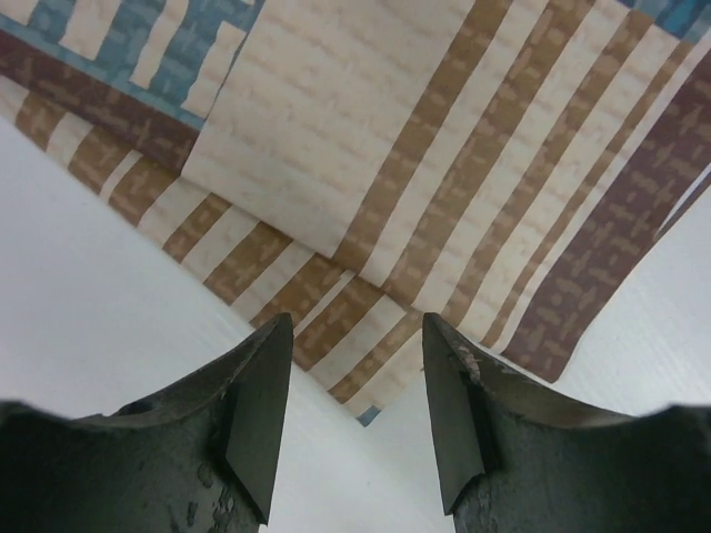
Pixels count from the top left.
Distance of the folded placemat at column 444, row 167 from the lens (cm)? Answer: 16 cm
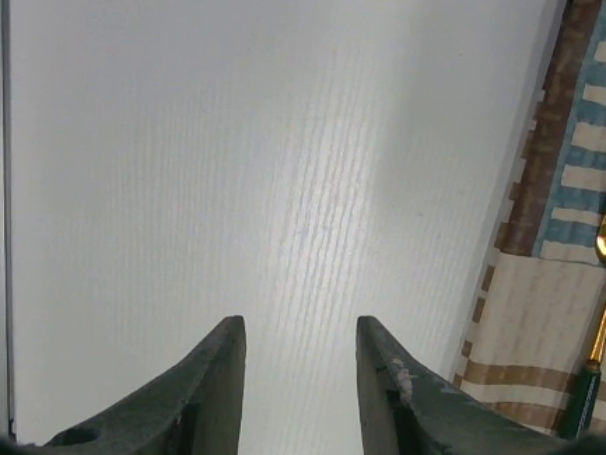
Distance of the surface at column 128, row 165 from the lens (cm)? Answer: 32 cm
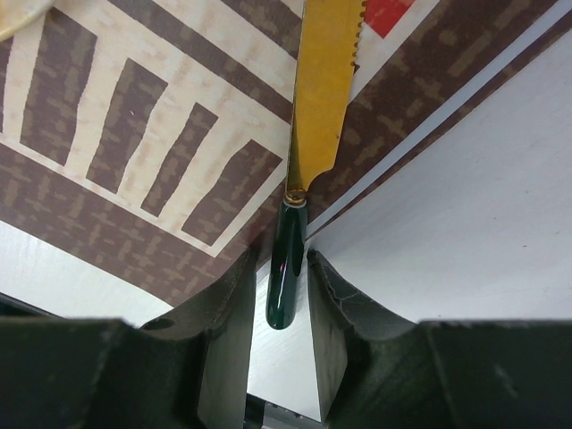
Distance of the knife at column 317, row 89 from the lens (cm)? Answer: 10 cm
